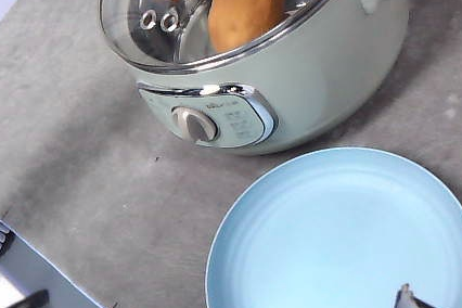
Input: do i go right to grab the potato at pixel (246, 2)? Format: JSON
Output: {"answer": true}
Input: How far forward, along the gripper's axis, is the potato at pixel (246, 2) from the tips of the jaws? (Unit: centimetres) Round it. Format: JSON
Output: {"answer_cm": 32}
